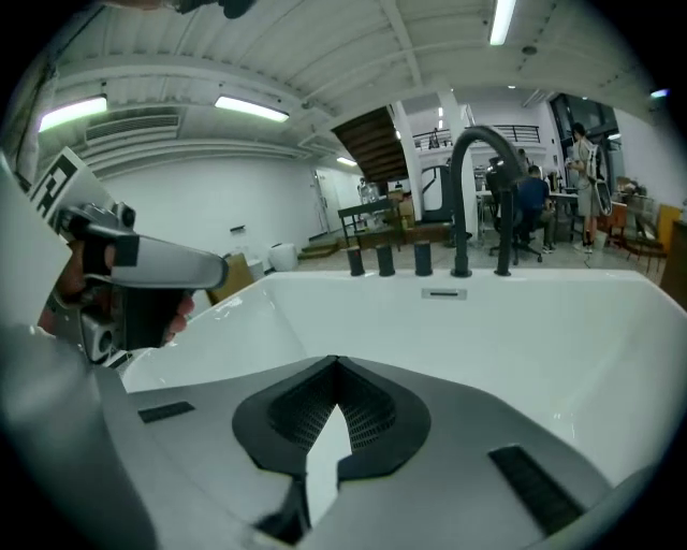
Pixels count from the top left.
### Locate the spout with one point.
(461, 204)

### Point (232, 242) — depth (meters)? Digits only.
2.55

### Of point (378, 154) and point (274, 326), which has the smaller depth?
point (274, 326)

